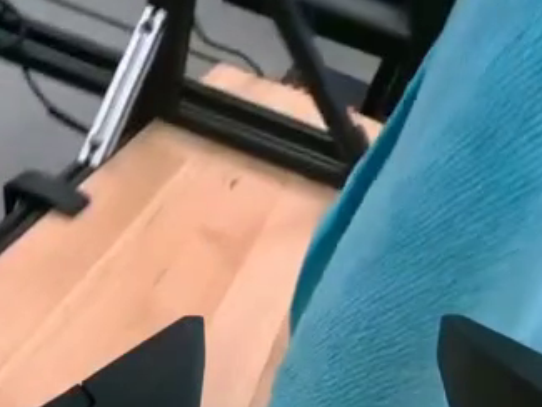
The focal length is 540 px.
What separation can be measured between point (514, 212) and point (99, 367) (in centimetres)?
26.7

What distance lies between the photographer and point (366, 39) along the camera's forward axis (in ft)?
2.74

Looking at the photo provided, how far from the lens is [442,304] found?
5.22 inches

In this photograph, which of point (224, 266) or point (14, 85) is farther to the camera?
point (14, 85)

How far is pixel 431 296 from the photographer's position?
133mm

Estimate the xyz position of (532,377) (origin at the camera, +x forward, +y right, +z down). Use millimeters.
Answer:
(74, 37, 25)

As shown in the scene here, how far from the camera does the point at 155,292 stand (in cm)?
37.4

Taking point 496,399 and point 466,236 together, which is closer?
point 496,399

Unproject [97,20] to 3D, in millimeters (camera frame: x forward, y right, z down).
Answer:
(2734, -855, -897)

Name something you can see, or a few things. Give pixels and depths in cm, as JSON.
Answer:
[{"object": "towel", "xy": [534, 190], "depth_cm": 12.6}]

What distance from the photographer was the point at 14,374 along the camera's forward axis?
11.84 inches

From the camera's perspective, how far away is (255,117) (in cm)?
56.9

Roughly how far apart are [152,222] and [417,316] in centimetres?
32.5

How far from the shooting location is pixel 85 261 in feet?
1.25

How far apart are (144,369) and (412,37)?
0.83 metres

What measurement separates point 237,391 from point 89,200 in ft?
0.65

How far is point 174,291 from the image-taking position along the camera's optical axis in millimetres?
380

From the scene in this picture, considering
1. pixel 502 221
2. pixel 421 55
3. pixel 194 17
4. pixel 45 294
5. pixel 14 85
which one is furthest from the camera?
pixel 14 85
